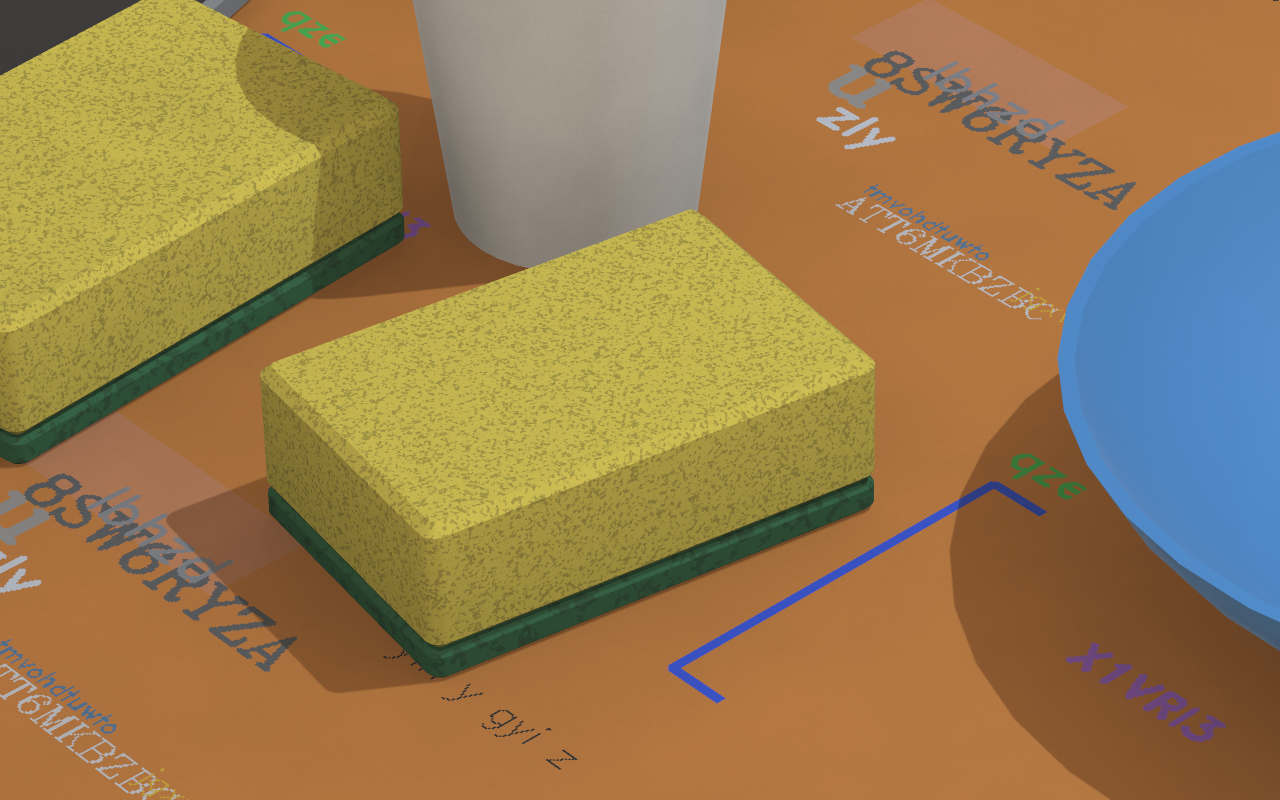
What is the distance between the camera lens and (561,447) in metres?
0.992

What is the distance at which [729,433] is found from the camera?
100.0cm

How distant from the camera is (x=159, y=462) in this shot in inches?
41.17

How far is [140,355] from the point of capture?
1.057 m

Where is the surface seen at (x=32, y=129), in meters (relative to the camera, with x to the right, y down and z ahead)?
(-0.115, -0.051, 1.079)

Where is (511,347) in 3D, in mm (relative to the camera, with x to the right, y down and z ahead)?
(-23, -9, 1016)

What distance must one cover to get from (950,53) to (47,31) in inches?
7.18

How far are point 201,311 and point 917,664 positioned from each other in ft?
0.528

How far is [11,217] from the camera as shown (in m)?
1.054

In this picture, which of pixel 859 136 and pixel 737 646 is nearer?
pixel 737 646

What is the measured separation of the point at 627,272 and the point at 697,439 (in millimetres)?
50

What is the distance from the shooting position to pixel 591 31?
1054 mm

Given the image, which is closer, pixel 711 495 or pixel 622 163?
pixel 711 495

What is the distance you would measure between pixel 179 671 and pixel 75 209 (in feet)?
0.345

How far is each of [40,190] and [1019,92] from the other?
206mm

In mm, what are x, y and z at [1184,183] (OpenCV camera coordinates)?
(99, -40, 1043)

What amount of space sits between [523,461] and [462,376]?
0.028 m

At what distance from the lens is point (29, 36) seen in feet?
3.776

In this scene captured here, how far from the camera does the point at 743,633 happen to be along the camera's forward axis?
39.43 inches

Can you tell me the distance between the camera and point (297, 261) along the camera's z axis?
1.080m
